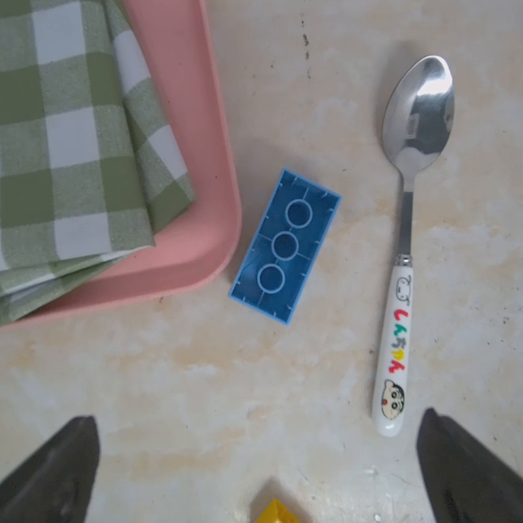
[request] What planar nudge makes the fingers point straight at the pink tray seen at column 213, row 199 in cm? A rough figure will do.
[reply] left by 2 cm / up by 2 cm
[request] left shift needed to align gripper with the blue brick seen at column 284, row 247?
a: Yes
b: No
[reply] b
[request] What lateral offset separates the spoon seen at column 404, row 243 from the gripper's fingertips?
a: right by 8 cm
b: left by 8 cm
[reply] a
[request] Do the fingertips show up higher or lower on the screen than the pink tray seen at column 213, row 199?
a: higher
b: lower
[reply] b
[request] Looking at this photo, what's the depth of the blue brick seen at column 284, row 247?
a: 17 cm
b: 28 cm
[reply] a
